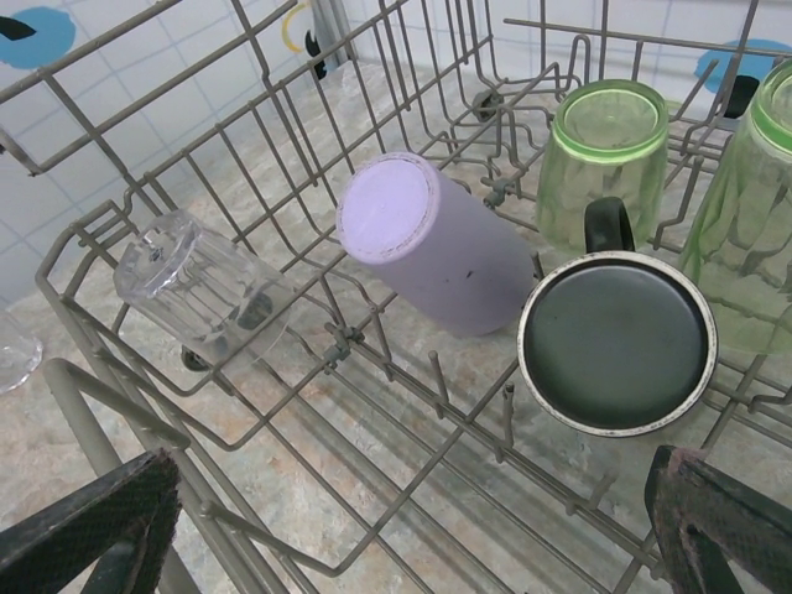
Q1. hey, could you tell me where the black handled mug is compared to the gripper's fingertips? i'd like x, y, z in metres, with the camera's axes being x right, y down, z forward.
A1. [0.089, -0.017, 0.108]

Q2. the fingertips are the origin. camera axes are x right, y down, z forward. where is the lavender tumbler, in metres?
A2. [0.003, -0.070, 0.136]

